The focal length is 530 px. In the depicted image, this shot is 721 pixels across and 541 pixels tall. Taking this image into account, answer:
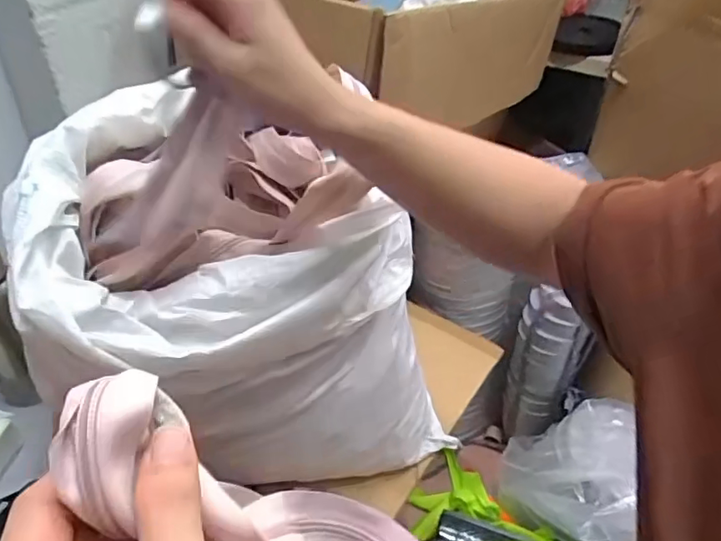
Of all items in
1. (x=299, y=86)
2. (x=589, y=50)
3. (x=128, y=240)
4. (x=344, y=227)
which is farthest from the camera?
(x=589, y=50)

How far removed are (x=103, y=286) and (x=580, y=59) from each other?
112.5 cm

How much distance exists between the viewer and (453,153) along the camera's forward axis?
0.417 m

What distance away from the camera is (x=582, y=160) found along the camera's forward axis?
1.076 meters

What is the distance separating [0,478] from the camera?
2.094ft

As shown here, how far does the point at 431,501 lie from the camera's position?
1.170 m

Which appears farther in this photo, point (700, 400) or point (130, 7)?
point (130, 7)

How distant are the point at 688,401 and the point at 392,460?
1.455ft

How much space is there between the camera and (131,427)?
0.563 feet

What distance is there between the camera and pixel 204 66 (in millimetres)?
356

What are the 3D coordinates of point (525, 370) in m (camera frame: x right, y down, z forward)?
(0.337, 0.206, 1.127)

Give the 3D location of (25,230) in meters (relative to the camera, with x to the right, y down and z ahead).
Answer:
(-0.257, -0.031, 0.394)

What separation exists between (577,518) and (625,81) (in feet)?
2.474

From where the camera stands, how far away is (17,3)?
0.731 m

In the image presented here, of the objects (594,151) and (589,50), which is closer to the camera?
(594,151)

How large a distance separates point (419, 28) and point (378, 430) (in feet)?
1.804

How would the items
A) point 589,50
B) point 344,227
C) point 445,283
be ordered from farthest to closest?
1. point 589,50
2. point 445,283
3. point 344,227

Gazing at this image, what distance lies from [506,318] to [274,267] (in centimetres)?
76.6

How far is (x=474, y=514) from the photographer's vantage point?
1.113 meters

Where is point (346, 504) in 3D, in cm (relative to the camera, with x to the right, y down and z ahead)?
(-1.0, 15.9, 36.2)

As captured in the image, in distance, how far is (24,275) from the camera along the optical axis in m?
0.374

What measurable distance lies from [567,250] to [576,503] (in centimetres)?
64.4

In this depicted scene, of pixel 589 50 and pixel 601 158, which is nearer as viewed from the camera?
pixel 601 158
